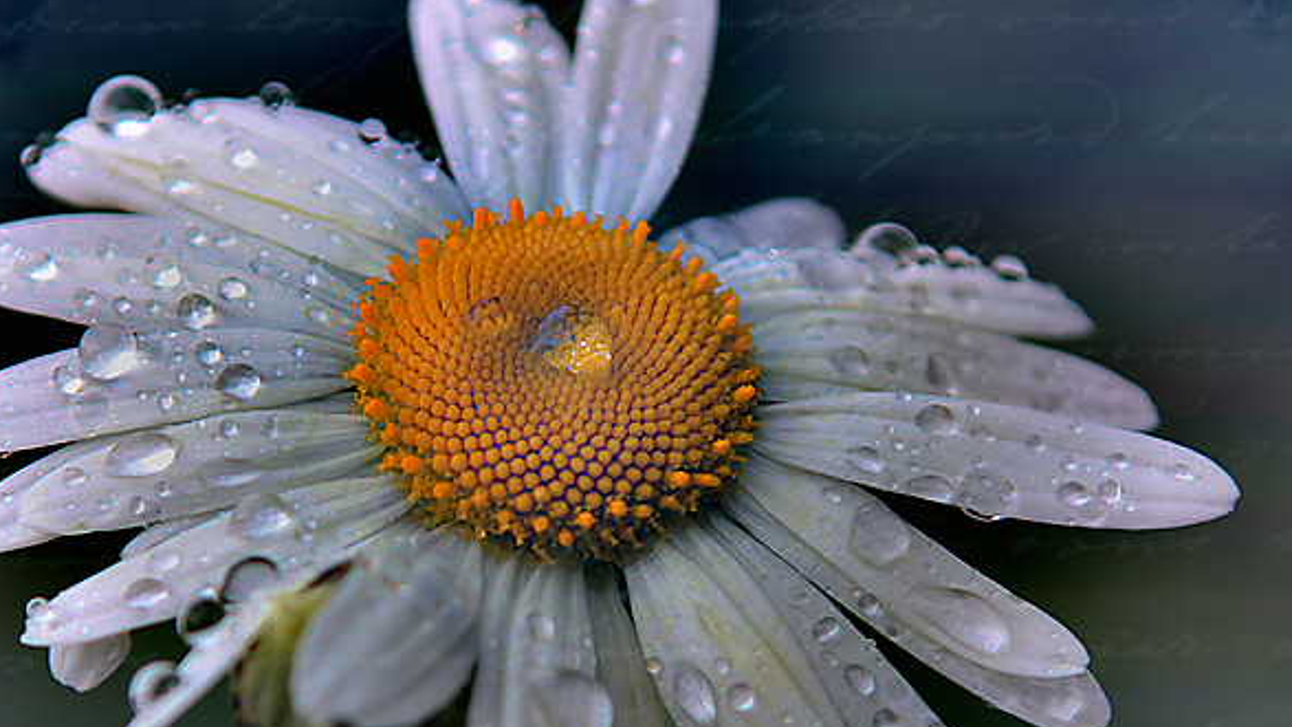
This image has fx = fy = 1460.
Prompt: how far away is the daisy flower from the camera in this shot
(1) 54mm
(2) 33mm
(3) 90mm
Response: (1)

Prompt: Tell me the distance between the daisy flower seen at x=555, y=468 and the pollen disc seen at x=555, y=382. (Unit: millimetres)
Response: 3mm.

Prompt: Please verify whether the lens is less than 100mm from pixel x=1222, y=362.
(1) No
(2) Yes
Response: (2)

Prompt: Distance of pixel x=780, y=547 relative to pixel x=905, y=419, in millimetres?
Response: 8mm.

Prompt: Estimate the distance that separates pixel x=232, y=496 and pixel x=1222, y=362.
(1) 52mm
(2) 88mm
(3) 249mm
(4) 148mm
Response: (1)

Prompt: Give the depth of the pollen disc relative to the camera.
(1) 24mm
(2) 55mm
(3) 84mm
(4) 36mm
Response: (2)

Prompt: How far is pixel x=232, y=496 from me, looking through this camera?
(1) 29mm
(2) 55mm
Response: (2)

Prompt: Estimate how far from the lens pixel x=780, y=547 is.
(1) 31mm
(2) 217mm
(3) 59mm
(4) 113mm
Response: (3)

